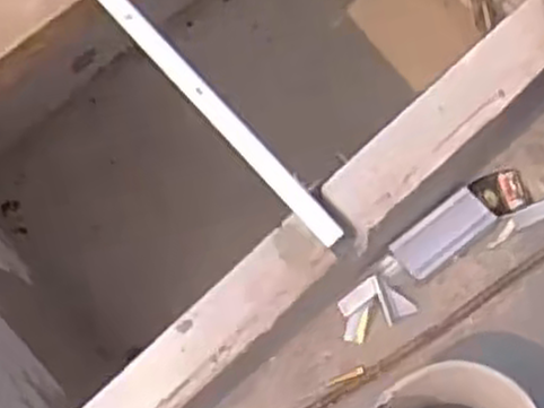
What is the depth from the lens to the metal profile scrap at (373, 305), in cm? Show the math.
Edges: (343, 340), (412, 301)
Physical span across the view: about 12.1 cm
Span in pixels = sqrt((412 - 343)^2 + (340 - 301)^2) = 79 px
Focal length: about 900 px
Depth = focal length * physical span / span in pixels = 900 * 12.1 / 79 = 137.8 cm
